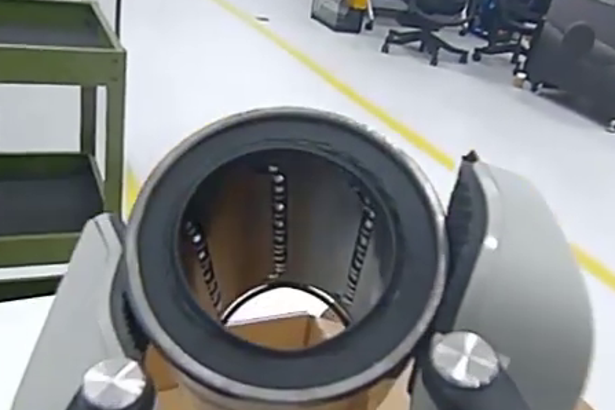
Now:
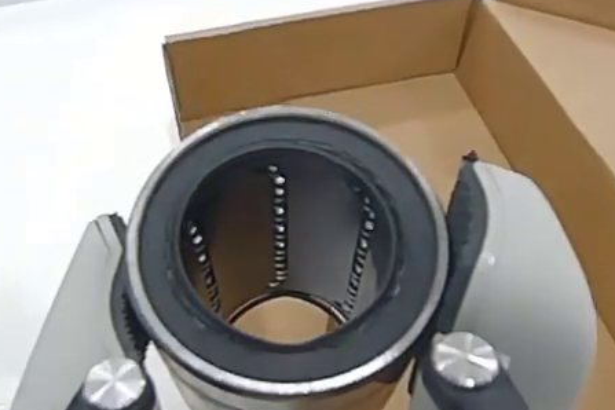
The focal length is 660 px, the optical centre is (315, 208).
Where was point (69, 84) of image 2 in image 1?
[16, 371]
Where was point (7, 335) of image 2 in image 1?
out of view
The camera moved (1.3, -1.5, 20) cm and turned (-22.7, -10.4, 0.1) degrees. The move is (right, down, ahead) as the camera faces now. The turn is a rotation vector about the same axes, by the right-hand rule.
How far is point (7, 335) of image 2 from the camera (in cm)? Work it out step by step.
Same point in image 1: out of view, so can't triangulate
Depth by eye ≈ 35.4 cm
